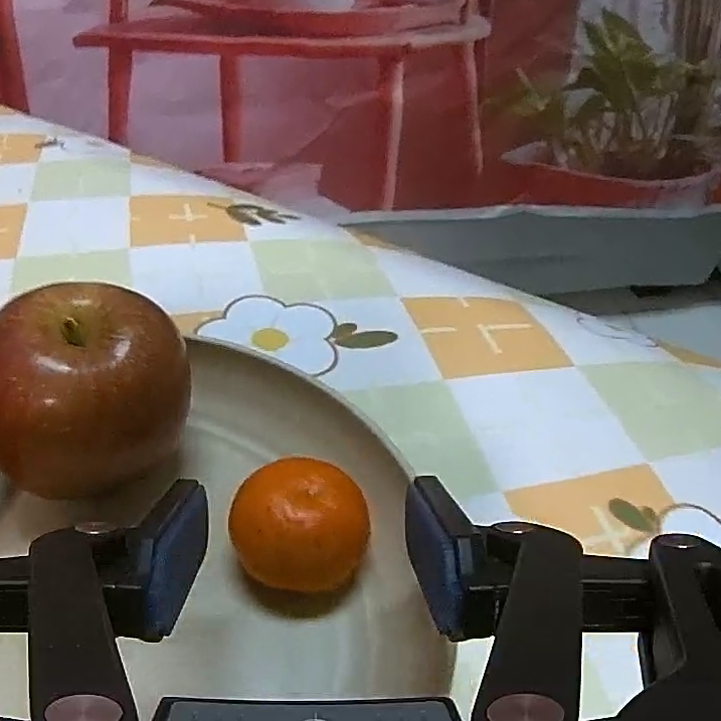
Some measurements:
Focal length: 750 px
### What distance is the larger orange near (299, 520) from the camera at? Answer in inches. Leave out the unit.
7

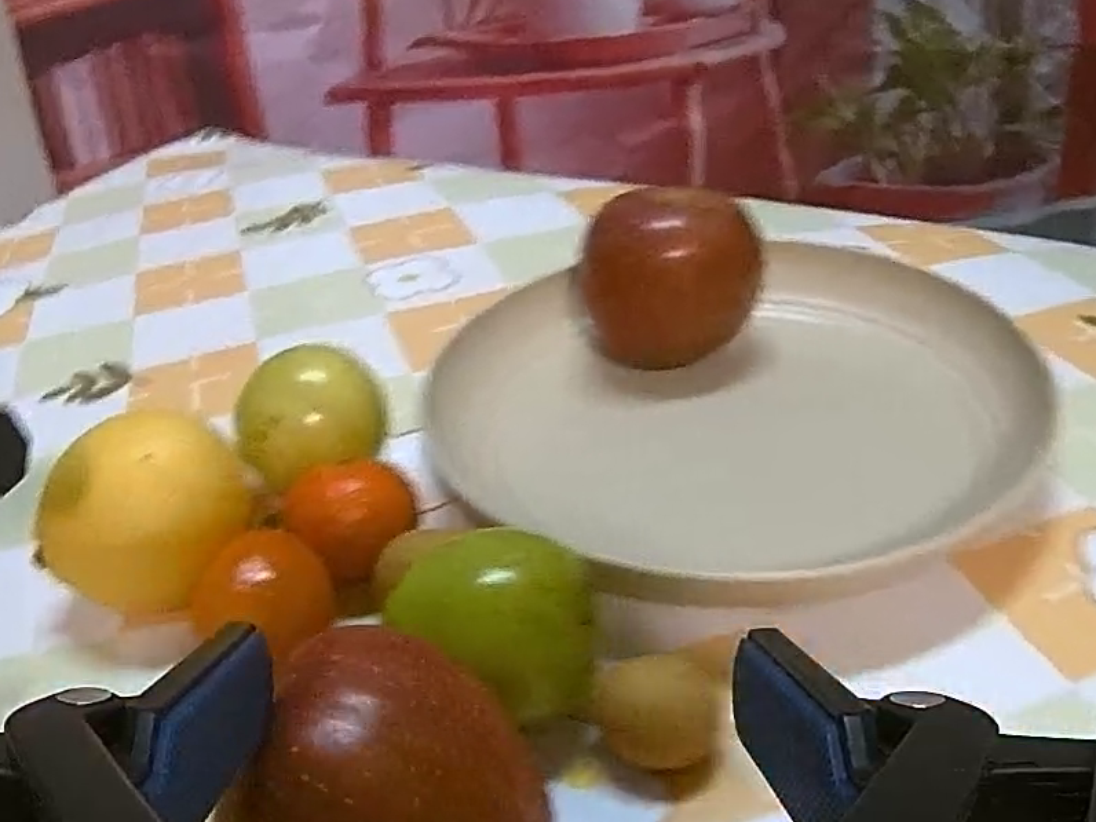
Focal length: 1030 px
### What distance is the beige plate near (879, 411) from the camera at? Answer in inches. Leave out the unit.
12

